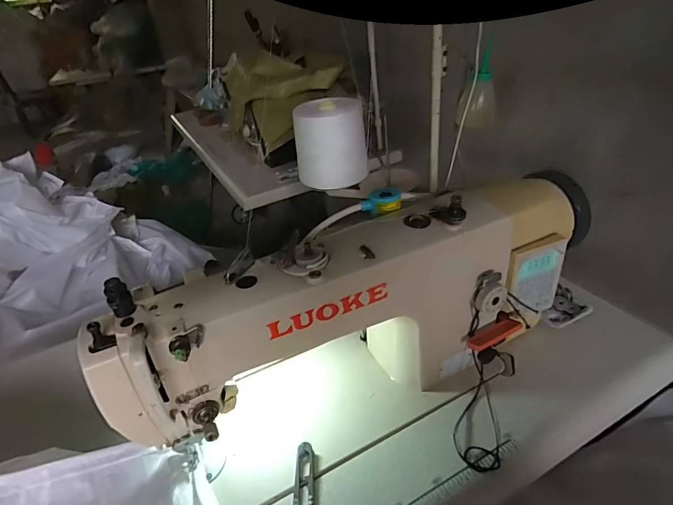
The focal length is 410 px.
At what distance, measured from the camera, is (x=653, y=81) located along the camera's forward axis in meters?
0.790

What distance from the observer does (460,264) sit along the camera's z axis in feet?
1.516

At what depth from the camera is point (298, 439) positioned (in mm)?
493

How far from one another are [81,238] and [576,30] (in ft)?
4.328

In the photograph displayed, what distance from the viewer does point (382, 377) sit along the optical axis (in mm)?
552

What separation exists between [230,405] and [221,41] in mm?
2192

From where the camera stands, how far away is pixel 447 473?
0.438 metres

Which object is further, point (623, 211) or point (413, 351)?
point (623, 211)

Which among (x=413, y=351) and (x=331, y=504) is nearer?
(x=331, y=504)

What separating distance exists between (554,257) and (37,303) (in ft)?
3.710

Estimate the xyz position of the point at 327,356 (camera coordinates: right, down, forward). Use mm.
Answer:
(-13, 150, 586)

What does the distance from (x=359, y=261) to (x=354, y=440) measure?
22.6 centimetres

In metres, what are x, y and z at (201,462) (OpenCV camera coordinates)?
(-0.157, 0.244, 0.473)

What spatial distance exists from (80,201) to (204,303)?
3.472 feet

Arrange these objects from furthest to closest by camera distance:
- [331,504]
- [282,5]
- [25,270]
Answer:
[282,5], [25,270], [331,504]

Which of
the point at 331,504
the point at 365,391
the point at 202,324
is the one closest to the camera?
the point at 202,324

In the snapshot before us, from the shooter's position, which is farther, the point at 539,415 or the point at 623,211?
the point at 623,211

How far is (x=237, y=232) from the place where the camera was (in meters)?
2.471

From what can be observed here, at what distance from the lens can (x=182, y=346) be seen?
0.342m

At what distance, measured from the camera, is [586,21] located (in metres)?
0.828

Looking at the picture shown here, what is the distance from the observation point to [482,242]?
45.9 centimetres

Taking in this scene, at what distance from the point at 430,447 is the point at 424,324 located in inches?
5.43

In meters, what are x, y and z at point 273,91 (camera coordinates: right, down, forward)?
(-0.180, -0.460, 1.162)
